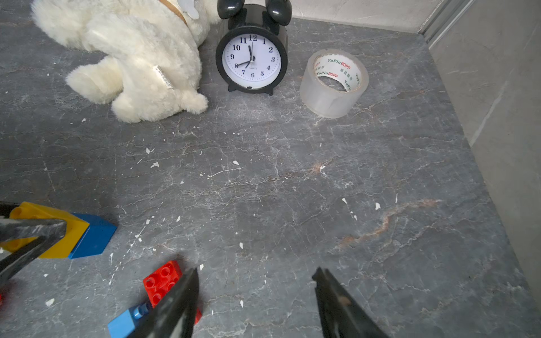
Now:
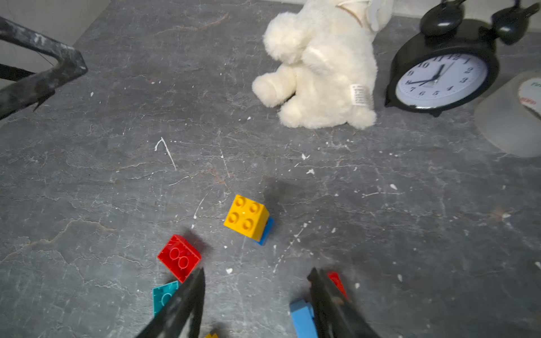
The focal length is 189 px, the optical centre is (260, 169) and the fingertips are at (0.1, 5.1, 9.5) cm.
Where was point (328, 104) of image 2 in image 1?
[143, 90]
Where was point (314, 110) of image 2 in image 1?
[138, 99]
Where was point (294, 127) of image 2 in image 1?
[136, 122]
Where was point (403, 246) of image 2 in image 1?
[244, 215]
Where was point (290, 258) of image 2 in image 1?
[129, 263]
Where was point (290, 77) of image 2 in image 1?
[115, 68]
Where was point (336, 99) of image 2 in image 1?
[147, 84]
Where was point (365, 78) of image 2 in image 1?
[168, 59]
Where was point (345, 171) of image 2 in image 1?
[191, 157]
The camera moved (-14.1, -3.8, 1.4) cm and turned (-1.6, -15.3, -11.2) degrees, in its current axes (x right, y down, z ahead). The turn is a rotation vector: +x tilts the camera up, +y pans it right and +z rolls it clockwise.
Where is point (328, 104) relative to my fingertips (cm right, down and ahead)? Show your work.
Same point in image 1: (143, 90)
Lens distortion: small
Corrected for the turn = (143, 90) rotated by (1.6, 15.3, 11.2) degrees = (219, 78)
Shift in x = 219 - 328 = -109 px
Pixels from centre = 219 - 260 = -41 px
Depth = (focal length * move right - pixels from centre * move ahead) / shift = (189 * (-14.1) - (-41) * 1.4) / (-109) = (-2664.9 - (-57.4)) / (-109) = -2607.5 / (-109) = 23.9 cm
Right of the camera ~ 8.6 cm
Down from the camera ~ -7.7 cm
Offset = (right, down, depth) - fingertips = (8.6, -7.7, 23.9) - (0.1, 5.1, 9.5) = (8.5, -12.8, 14.4) cm
Between the fingers? no
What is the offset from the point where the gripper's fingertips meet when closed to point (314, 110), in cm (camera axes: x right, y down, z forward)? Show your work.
Same point in image 1: (138, 99)
Lens distortion: small
Corrected for the turn = (138, 99) rotated by (1.6, 15.3, 11.2) degrees = (213, 86)
Shift in x = 213 - 314 = -101 px
Pixels from centre = 213 - 260 = -47 px
Depth = (focal length * move right - pixels from centre * move ahead) / shift = (189 * (-14.1) - (-47) * 1.4) / (-101) = (-2664.9 - (-65.8)) / (-101) = -2599.1 / (-101) = 25.7 cm
Right of the camera ~ 7.3 cm
Down from the camera ~ -7.5 cm
Offset = (right, down, depth) - fingertips = (7.3, -7.5, 25.7) - (0.1, 5.1, 9.5) = (7.2, -12.6, 16.2) cm
Between the fingers? no
